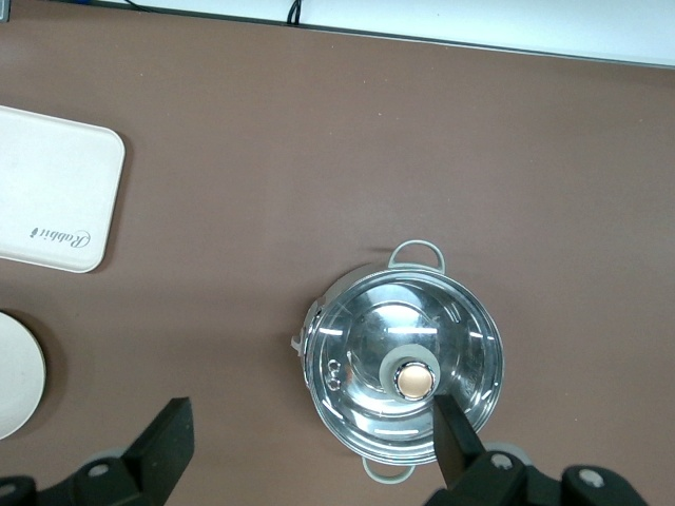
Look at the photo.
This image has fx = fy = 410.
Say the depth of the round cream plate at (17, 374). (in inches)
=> 23.7 in.
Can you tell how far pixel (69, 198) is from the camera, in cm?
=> 60.6 cm.
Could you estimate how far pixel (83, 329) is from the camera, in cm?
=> 61.1 cm.
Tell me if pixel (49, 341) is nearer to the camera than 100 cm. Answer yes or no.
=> Yes.
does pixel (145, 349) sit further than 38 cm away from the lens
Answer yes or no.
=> Yes.
